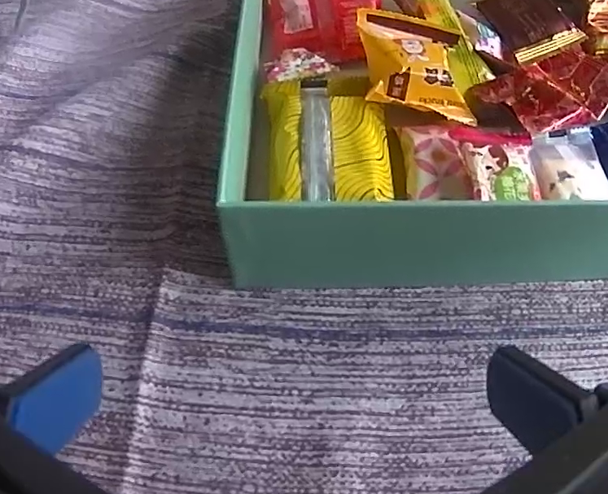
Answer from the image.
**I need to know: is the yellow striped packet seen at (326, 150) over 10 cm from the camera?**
Yes

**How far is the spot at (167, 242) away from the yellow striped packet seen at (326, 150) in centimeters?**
8.5 cm

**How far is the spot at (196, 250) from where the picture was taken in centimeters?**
27.4 cm

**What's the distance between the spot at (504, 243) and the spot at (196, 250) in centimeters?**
13.5 cm

